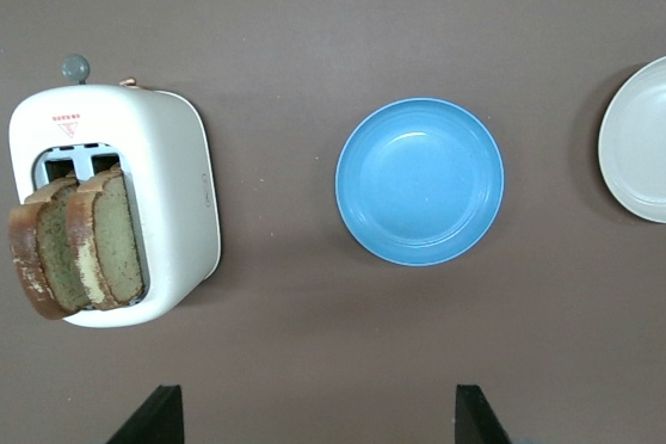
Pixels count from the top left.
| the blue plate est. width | 7.8 in |
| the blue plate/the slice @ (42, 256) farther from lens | the blue plate |
